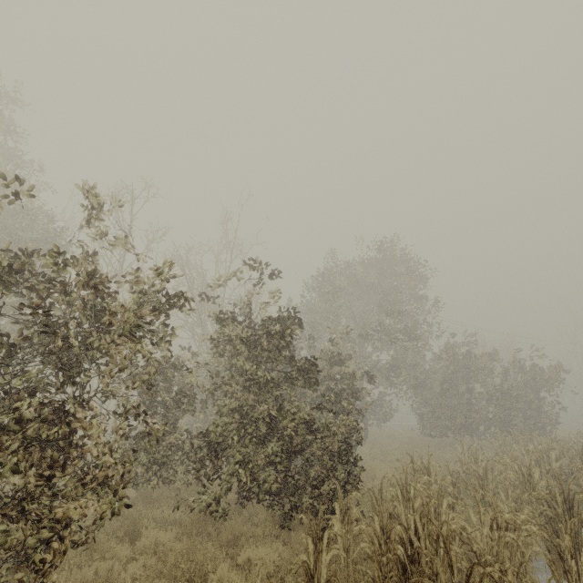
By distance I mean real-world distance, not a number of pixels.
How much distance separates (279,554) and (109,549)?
10.8 feet

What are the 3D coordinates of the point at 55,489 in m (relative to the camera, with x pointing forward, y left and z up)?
(3.89, 3.16, -2.64)

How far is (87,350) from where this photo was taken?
4.21m

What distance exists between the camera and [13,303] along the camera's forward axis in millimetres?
9945

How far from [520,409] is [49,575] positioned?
22.0 meters

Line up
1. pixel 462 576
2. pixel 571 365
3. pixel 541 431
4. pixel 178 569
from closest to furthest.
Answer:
1. pixel 178 569
2. pixel 462 576
3. pixel 541 431
4. pixel 571 365

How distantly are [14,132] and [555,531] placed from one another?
23138 mm

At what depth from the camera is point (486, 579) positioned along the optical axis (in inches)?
158

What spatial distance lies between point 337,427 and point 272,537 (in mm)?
2500

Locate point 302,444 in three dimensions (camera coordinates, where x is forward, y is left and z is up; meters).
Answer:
(7.27, -0.28, -3.83)

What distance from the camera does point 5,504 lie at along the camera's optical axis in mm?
3414

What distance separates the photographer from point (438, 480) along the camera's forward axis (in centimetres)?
767

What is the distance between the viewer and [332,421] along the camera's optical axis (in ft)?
24.3

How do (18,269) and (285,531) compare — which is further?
(285,531)

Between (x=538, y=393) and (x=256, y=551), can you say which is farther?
(x=538, y=393)

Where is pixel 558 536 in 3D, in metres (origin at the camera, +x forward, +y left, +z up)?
(5.91, -5.42, -4.96)

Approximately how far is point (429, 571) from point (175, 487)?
317 inches

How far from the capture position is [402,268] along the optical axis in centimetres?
1989

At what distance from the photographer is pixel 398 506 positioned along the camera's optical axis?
5781 mm

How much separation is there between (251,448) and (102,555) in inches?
127

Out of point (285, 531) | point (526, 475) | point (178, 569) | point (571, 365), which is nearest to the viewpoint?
point (178, 569)

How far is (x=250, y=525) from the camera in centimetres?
734
